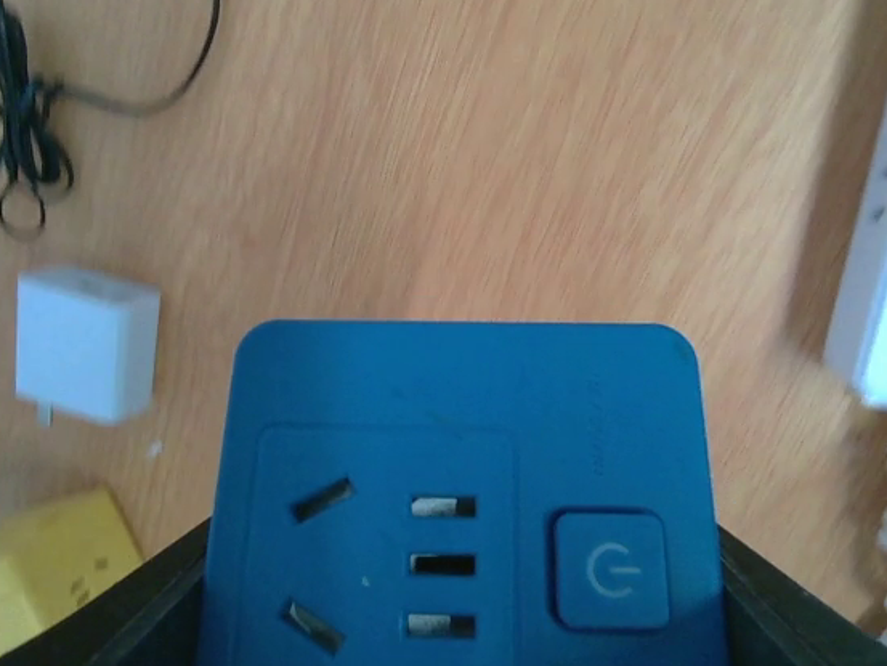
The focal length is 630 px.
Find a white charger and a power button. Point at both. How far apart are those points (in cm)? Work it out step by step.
White charger: at (87, 323), depth: about 24.1 cm
Power button: at (611, 560), depth: about 6.8 cm
Difference across the image: about 16.2 cm
Depth difference = 24.1 - 6.8 = 17.3 cm
Total distance = sqrt(difference across the image^2 + depth difference^2) = sqrt(16.2^2 + 17.3^2) = 23.7 cm
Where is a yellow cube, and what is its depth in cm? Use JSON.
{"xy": [31, 572], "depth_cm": 24.6}
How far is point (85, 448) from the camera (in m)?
0.292
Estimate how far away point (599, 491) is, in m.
0.072
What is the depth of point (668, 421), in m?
0.075
